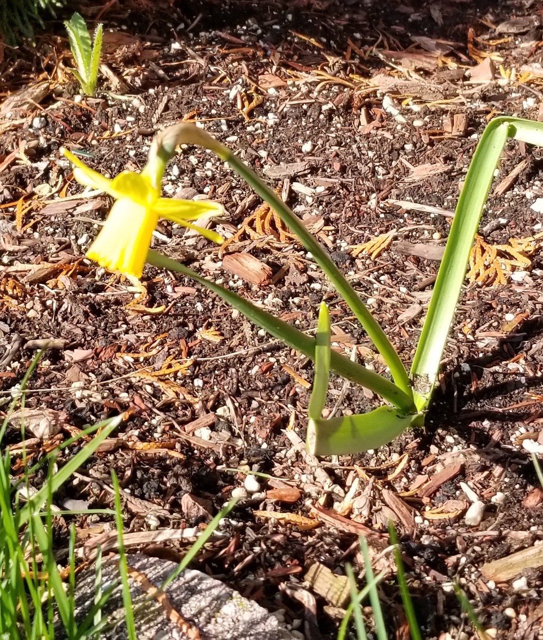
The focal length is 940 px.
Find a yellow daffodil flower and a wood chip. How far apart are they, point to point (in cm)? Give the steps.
Yellow daffodil flower: pixel (136, 216), depth: about 27.8 cm
Wood chip: pixel (343, 522), depth: about 36.6 cm
Offset across the image: about 12.9 cm
Depth offset = 36.6 - 27.8 = 8.8 cm
Distance = sqrt(offset across the image^2 + depth offset^2) = sqrt(12.9^2 + 8.8^2) = 15.6 cm
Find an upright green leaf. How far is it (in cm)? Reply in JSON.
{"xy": [321, 365], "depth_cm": 31.4}
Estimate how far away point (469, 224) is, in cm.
36.8
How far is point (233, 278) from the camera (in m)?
0.466
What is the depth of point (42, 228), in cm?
49.8
